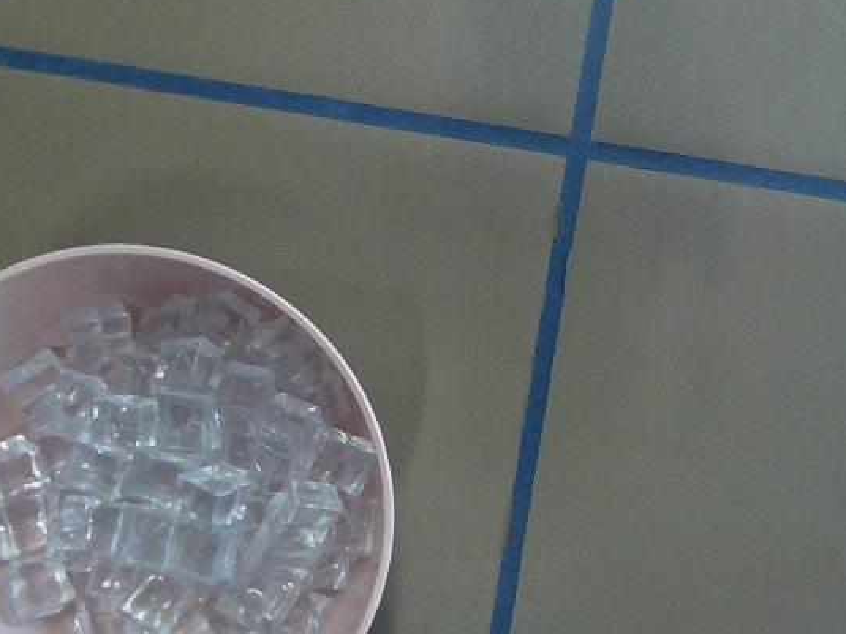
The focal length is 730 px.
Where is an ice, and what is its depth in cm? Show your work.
Position in the image: (13, 467)
Endpoints: (6, 441), (19, 493)
Apparent span = √((19 − 6)² + (493 − 441)²) = 54 px
Physical span ≈ 2.4 cm
Distance = focal length × physical span / apparent span = 730 × 2.4 / 54 = 32.4 cm
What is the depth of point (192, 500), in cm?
30.9
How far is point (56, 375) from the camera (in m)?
0.321
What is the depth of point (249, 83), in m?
0.365
